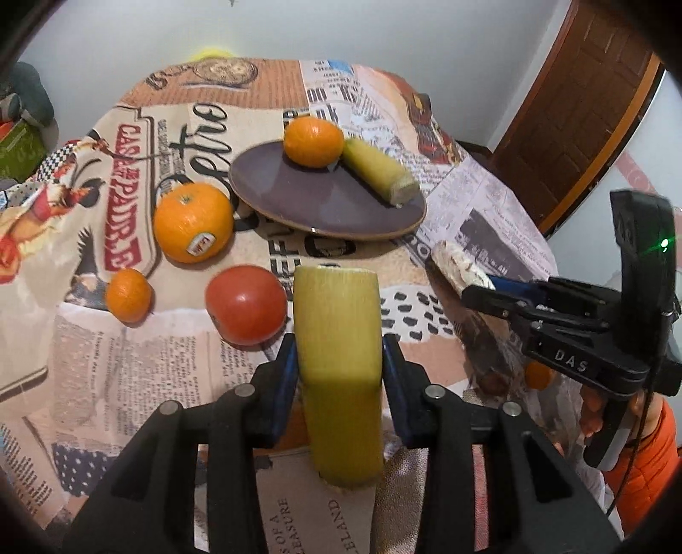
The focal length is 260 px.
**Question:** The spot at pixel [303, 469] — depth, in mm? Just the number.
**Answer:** 113

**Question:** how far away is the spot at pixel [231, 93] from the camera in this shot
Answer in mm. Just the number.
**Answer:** 328

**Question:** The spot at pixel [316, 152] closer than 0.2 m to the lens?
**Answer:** no

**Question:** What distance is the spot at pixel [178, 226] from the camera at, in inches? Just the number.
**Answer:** 6

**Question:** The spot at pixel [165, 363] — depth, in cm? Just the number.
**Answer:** 13

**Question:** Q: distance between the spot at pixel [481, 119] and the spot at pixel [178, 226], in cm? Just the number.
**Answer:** 221

